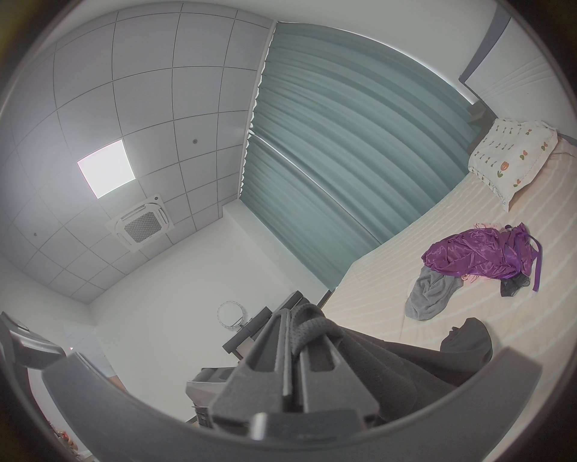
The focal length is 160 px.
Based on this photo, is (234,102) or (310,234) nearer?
(234,102)

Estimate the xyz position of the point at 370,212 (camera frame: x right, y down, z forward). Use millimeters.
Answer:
(962, -214, 1675)

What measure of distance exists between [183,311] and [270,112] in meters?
3.542

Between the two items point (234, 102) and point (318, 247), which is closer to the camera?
point (234, 102)

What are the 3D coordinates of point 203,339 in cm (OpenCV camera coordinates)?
(-149.5, 189.3, 217.7)

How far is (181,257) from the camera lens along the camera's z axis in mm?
2791

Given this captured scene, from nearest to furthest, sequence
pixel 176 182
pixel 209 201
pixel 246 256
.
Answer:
1. pixel 176 182
2. pixel 209 201
3. pixel 246 256

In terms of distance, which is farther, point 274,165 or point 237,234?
point 237,234

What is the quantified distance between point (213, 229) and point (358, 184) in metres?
3.038

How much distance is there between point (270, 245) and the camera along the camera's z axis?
3.147m

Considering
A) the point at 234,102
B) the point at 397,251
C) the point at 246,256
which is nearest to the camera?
the point at 397,251

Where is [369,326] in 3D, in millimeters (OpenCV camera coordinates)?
(397, 464, 635)

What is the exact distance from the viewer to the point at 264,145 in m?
2.215

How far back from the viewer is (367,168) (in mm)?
1452

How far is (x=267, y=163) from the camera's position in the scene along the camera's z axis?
2377mm

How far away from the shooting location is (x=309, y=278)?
3018 mm

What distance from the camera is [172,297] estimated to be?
7.759 ft

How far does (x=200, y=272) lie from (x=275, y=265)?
4.905ft

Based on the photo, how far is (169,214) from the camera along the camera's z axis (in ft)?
7.371

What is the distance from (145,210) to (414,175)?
132.21 inches

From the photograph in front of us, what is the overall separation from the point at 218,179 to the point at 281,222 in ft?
4.655

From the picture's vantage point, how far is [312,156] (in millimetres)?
1808

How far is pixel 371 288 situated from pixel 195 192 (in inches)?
111.32
